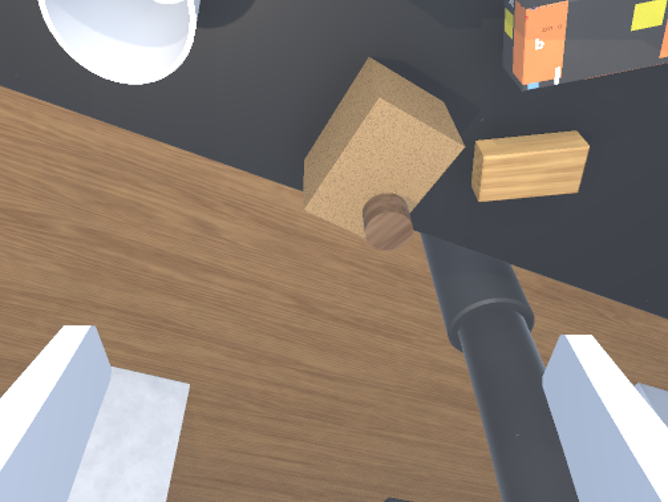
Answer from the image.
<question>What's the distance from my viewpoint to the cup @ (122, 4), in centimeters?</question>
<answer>Approx. 32 cm.</answer>
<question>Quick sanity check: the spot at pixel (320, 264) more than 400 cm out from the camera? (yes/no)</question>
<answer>No.</answer>
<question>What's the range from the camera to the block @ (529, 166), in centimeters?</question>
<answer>Approx. 41 cm.</answer>
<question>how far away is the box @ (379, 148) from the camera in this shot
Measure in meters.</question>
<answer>Approx. 0.35 m.</answer>
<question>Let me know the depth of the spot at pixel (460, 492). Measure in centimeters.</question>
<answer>Approx. 247 cm.</answer>
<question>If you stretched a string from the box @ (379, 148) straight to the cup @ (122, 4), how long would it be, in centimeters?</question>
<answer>Approx. 18 cm.</answer>
